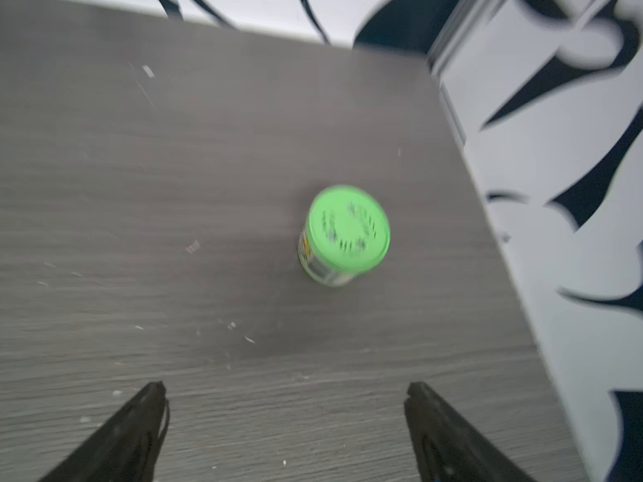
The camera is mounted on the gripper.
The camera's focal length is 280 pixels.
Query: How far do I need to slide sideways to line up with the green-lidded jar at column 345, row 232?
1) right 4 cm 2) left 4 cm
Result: 1
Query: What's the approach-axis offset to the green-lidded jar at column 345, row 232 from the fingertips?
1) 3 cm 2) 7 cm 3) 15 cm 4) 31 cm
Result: 3
